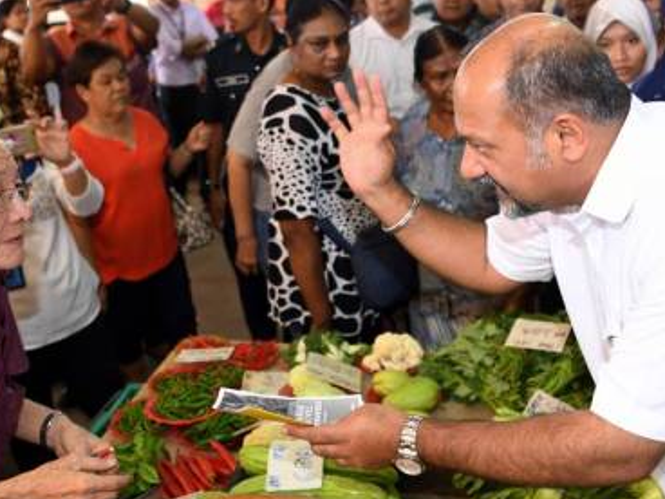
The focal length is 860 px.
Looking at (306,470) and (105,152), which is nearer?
(306,470)

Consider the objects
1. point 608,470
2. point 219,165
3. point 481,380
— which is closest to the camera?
point 608,470

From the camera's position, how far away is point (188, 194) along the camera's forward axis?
29.6 ft

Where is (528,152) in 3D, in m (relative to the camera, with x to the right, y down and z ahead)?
(0.38, -0.19, 1.65)

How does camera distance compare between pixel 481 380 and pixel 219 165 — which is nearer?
pixel 481 380

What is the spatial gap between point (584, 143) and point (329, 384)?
1.30 metres

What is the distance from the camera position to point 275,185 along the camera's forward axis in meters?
3.38

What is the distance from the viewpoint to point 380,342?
2826 millimetres

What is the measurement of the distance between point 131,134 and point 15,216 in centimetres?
205

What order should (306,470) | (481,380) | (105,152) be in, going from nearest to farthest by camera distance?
1. (306,470)
2. (481,380)
3. (105,152)

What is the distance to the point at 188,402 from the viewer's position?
104 inches

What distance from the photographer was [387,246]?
11.0 feet

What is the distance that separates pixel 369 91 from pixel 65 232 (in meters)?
1.71

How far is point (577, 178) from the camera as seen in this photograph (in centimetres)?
168

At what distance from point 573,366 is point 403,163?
4.21 ft

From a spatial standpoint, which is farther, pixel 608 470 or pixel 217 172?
pixel 217 172

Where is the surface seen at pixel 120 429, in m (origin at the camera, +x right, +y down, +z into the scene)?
(-0.66, 0.56, 2.65)

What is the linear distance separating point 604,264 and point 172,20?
7370 mm

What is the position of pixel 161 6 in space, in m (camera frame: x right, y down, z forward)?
(-1.64, -2.33, 8.35)

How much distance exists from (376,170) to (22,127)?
1.60 metres

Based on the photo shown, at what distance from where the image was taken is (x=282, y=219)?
11.1 feet

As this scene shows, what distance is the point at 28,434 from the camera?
2.43 metres

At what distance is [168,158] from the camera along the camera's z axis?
15.2 feet
